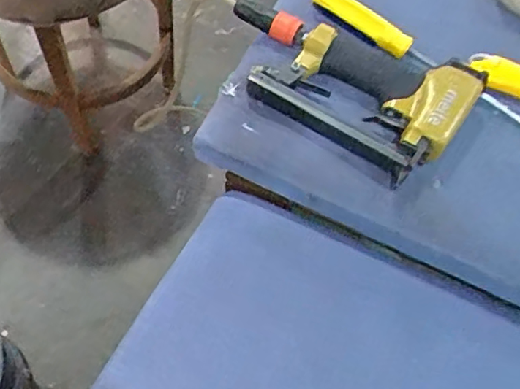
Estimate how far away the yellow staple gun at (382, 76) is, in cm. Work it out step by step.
Endpoints: (233, 10), (485, 84)
Physical size ≈ 25.5 cm
Size in the image = √((485 − 233)² + (84 − 10)²) = 263 px
Focal length ≈ 560 px
Depth = focal length × physical size / size in the image = 560 × 25.5 / 263 = 54.3 cm
